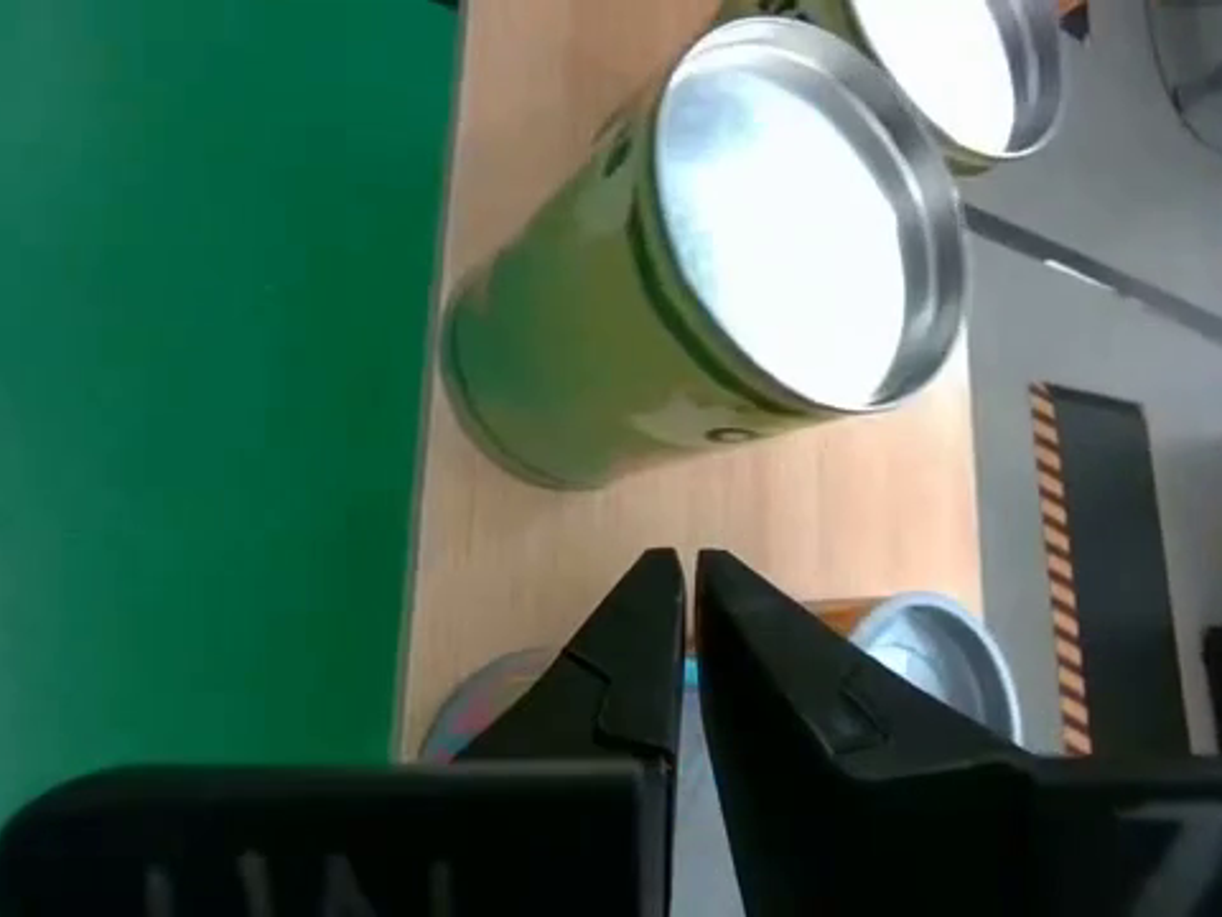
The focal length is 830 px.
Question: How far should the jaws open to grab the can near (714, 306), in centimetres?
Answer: About 6.0 centimetres, judging by the image.

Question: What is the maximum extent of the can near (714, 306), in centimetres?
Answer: My estimate is 11.4 centimetres.

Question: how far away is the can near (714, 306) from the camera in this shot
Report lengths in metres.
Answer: Roughly 0.122 metres.

